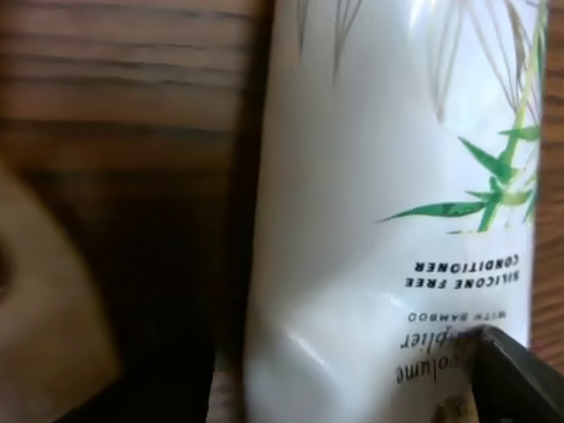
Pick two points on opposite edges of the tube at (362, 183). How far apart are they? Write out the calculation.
Actual size ≈ 5.5 cm
Edge pixels: (259, 177), (536, 194)
Size in the image = sqrt((536 - 259)^2 + (194 - 177)^2) = 278 px
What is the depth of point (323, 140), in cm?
7.8
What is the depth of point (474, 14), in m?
0.076
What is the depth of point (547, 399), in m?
0.064
